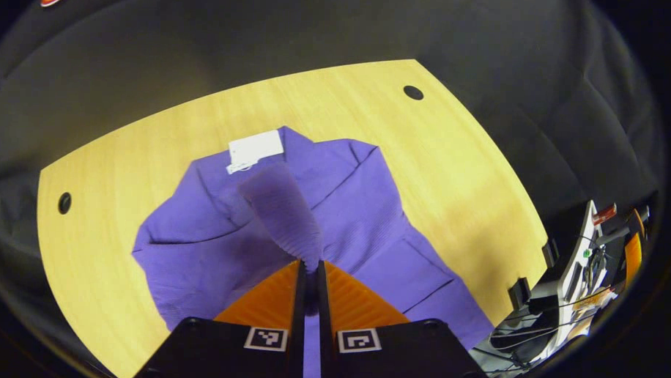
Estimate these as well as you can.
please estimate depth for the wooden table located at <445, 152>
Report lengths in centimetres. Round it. 43 cm, roughly.
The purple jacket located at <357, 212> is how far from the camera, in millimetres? 354 mm from the camera.
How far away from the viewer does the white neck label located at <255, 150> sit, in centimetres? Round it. 37 cm or so.
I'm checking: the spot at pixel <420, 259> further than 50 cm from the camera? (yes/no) no
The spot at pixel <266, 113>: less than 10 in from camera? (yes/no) no
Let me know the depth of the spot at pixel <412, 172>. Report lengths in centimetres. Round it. About 40 cm.
